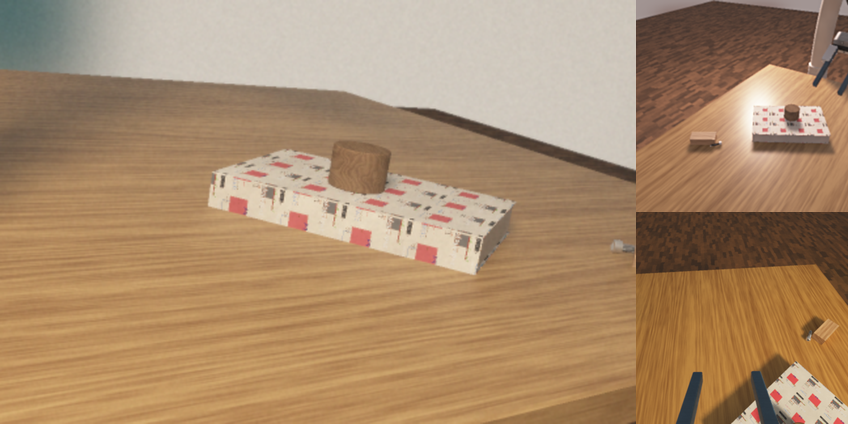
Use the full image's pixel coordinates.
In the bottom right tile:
Is the surface at [745, 346] less than 100 cm out from the lens? Yes.
How far away from the viewer does the bolt at [809, 336] sit? Reply in plain English. The estimated depth of the bolt at [809, 336] from the camera is 46.5 cm.
From the camera, how far is the block at [824, 332]? Reply in plain English. The block at [824, 332] is at a depth of 46.8 cm.
Along the viewing direction, how far away is the surface at [638, 292]? Reply in plain English. The camera is separated from the surface at [638, 292] by 53.5 cm.
Where along the depth axis is the surface at [725, 296], counting from the camera? Reply in plain English. The surface at [725, 296] lies at roughly 55.5 cm from the camera.
How far away does the surface at [721, 328] sit from the point where this was shot? Reply in plain English. The distance between the camera and the surface at [721, 328] comes out to 47.2 cm.
